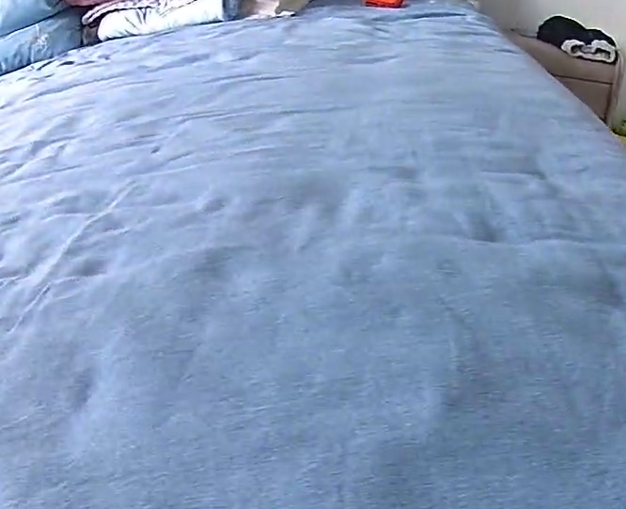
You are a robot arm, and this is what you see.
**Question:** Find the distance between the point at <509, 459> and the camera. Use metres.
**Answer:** 0.171

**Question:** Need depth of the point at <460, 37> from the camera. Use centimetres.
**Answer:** 104.8

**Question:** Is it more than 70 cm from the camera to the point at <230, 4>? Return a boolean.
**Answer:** True

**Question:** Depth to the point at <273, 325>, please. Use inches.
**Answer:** 9.8

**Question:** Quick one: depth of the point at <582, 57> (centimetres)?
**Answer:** 161.0

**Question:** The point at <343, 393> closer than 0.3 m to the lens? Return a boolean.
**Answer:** True

